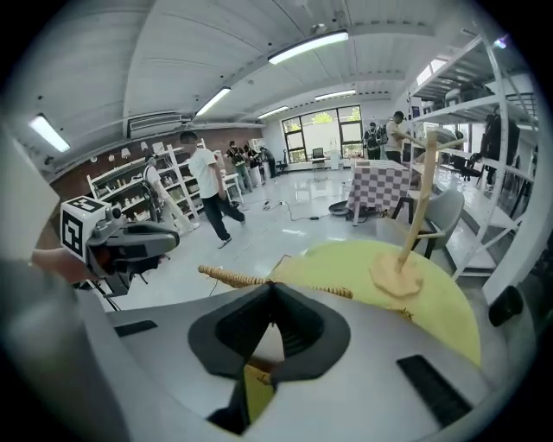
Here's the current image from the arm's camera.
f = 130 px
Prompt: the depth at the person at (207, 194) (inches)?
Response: About 59.8 in from the camera.

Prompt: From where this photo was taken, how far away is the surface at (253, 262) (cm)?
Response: Somewhere near 145.6 cm.

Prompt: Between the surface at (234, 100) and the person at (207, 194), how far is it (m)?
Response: Roughly 3.320 m in a straight line.

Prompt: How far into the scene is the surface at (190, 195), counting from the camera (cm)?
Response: I'd estimate 302.5 cm.

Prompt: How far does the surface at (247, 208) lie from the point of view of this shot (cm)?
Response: Roughly 299.6 cm from the viewpoint.

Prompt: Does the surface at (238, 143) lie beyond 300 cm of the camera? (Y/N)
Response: Y

